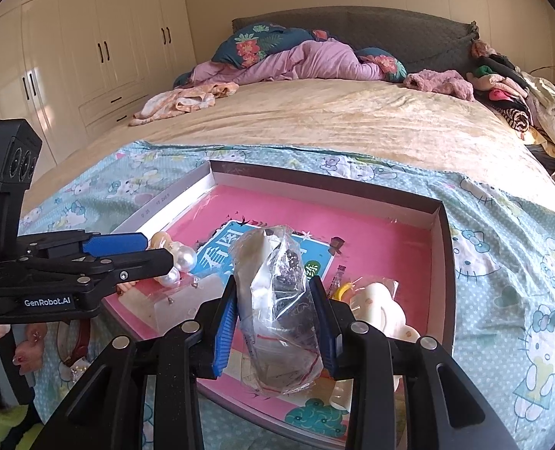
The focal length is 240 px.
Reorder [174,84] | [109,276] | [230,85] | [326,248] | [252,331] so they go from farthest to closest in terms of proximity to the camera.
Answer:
[174,84]
[230,85]
[326,248]
[109,276]
[252,331]

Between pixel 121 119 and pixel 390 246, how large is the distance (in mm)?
2458

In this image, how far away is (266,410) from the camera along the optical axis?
11.3 cm

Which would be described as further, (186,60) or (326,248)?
(186,60)

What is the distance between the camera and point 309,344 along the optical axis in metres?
0.090

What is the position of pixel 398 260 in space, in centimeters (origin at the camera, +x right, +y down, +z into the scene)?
(11.1, 3.2, 19.5)

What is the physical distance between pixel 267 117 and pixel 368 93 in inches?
19.70

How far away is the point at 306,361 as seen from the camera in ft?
0.294

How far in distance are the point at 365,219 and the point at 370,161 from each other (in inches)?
5.67

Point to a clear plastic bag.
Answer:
(280, 309)

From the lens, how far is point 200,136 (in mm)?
519

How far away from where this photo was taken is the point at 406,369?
0.202 ft

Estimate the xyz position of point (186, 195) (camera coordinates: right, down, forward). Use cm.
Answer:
(-11.9, -3.8, 29.1)

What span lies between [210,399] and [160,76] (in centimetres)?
279.0

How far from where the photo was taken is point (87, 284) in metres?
0.085

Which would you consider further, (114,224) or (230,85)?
(230,85)

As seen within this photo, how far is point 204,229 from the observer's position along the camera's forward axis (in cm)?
25.4

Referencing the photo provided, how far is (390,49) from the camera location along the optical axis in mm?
1234
